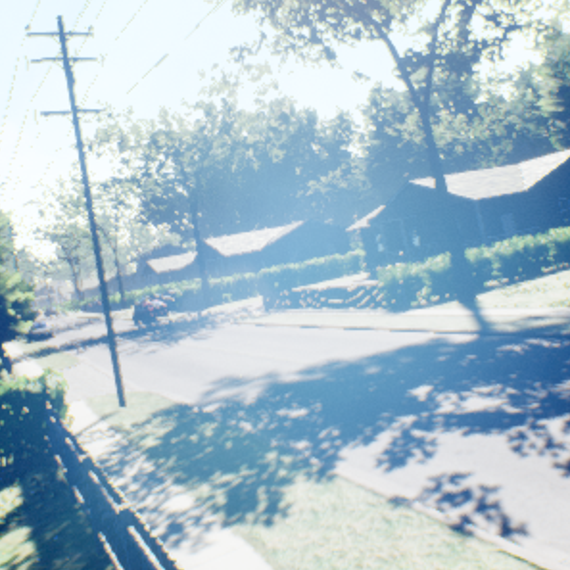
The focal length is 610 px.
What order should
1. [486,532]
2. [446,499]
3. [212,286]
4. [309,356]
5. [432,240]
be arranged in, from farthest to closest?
[212,286], [432,240], [309,356], [446,499], [486,532]

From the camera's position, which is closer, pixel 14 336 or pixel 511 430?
pixel 511 430

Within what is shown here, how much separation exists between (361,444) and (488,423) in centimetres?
219

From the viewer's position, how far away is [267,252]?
68664mm

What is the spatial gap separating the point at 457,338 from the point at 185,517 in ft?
39.9

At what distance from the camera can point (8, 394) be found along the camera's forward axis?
14.1m

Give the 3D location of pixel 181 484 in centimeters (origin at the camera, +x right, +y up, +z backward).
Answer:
(-177, -320, -1083)

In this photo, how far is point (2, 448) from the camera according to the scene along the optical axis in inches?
582

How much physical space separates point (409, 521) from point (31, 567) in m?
5.15

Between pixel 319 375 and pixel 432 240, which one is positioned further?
pixel 432 240

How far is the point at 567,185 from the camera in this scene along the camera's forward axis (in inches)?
1651

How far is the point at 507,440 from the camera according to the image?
409 inches

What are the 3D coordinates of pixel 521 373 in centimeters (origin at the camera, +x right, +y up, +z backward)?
(504, -176, -1415)

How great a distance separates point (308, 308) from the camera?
36231 millimetres

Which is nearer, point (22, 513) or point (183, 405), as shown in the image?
point (22, 513)

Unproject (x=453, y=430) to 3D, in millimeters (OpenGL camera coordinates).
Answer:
(2835, -2366, -11296)

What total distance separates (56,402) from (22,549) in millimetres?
5257

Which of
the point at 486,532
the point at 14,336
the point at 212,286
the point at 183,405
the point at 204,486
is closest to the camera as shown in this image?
the point at 486,532

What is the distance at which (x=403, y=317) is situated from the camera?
2534cm

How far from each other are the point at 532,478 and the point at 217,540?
4199mm

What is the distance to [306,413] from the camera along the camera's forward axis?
14225 mm

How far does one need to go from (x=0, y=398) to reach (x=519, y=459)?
10.8 metres

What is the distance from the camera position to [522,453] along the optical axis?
9747mm
